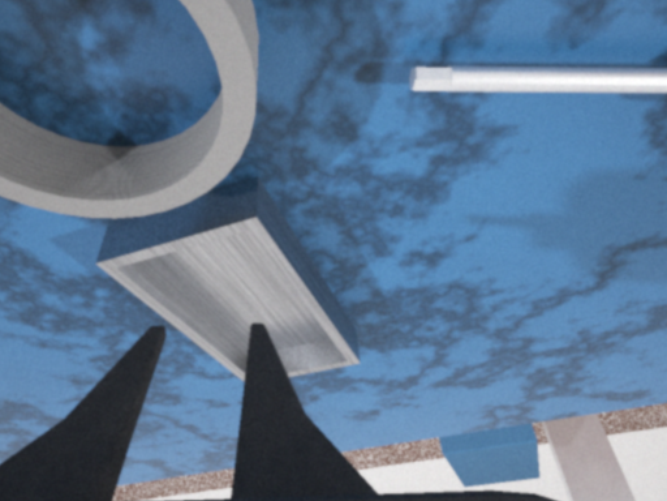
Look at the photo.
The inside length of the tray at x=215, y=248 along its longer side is 114mm.
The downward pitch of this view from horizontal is 37 degrees.
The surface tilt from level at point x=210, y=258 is 0 degrees.
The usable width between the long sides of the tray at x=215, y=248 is 53mm.
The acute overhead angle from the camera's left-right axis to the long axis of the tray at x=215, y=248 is 72 degrees.
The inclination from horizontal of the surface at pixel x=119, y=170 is 90 degrees.
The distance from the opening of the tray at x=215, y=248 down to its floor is 14mm.
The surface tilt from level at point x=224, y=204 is 90 degrees.
